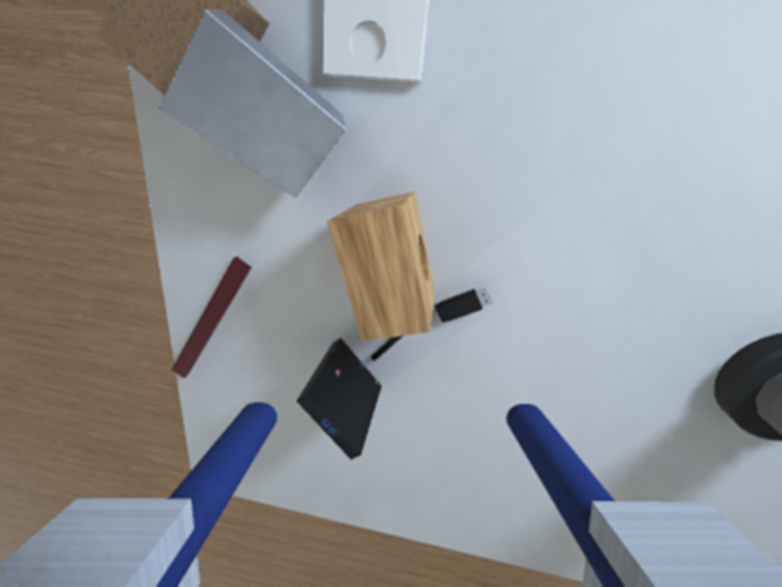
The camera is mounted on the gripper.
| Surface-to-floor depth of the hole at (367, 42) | 0.4cm |
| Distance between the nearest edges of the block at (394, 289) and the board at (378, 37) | 7.2cm |
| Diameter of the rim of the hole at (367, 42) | 2.4cm |
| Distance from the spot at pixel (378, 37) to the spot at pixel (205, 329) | 29.1cm |
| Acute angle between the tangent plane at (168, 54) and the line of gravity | 90 deg |
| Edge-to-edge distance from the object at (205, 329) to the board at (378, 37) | 16.6cm |
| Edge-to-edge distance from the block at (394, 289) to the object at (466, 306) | 0.9cm |
